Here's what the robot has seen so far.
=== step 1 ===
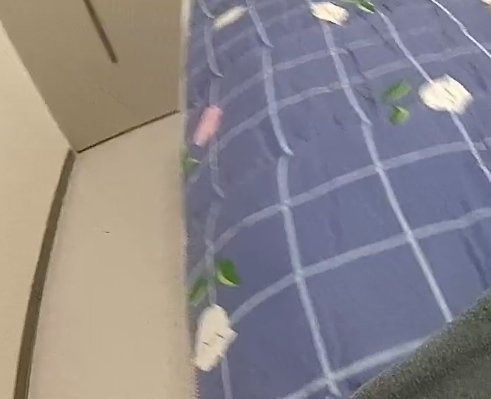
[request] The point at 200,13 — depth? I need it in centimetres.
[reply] 78.9 cm
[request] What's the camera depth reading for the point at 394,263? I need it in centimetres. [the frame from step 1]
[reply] 28.3 cm
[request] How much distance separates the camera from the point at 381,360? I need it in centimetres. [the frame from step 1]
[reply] 24.1 cm
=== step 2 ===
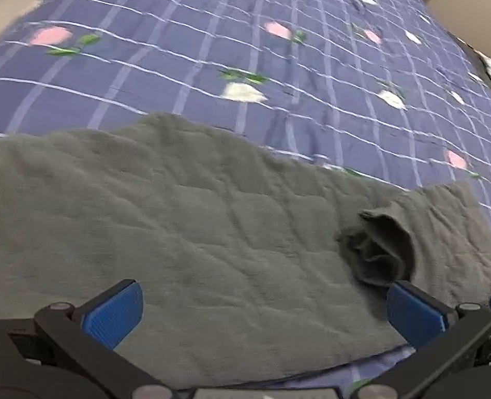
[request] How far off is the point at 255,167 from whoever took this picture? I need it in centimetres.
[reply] 33.1 cm
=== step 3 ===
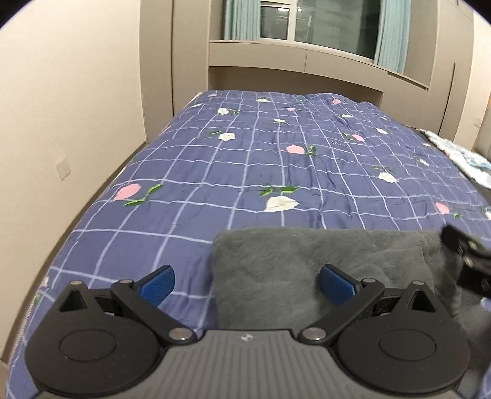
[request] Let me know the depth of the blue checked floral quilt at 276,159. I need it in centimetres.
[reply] 44.0 cm
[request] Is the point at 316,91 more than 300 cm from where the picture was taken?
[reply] no
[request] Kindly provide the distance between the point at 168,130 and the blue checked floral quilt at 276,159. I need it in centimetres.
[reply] 35.0 cm
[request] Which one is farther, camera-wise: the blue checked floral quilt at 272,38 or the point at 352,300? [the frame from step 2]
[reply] the blue checked floral quilt at 272,38
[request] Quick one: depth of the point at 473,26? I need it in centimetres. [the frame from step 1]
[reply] 48.3 cm
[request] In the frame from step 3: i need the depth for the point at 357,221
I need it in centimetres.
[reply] 30.9 cm
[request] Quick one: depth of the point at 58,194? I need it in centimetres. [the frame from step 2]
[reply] 23.7 cm
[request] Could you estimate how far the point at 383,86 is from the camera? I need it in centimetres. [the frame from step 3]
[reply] 134.3 cm
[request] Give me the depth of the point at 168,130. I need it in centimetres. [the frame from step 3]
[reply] 59.6 cm
